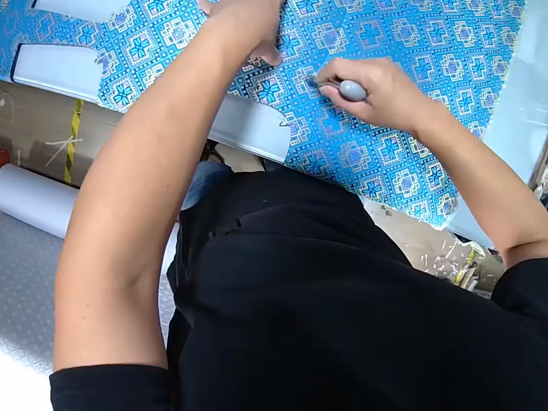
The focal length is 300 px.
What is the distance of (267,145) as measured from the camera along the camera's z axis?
438mm

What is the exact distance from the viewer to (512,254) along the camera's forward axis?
29.3 cm

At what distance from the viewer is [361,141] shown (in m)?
0.436

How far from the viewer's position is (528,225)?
10.75 inches

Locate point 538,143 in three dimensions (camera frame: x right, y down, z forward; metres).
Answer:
(0.607, -0.153, 0.485)

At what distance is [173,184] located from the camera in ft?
0.686

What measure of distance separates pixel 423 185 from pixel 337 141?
0.173 metres

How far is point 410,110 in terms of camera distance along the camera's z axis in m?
0.309

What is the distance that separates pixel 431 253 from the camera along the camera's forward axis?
5.253 ft

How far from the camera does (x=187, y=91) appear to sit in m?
0.212

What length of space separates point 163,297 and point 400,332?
0.751 feet

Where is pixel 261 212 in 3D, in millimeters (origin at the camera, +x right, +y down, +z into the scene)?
(-15, 9, 379)

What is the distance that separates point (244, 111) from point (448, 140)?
0.281 metres

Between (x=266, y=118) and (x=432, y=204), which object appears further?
(x=432, y=204)

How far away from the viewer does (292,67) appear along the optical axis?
392 mm

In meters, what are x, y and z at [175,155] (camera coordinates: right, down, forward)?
(-0.071, -0.036, 0.207)

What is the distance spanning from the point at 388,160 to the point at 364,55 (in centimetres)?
16.8

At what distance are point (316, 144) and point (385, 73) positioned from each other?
165 mm

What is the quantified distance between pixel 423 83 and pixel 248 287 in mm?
404
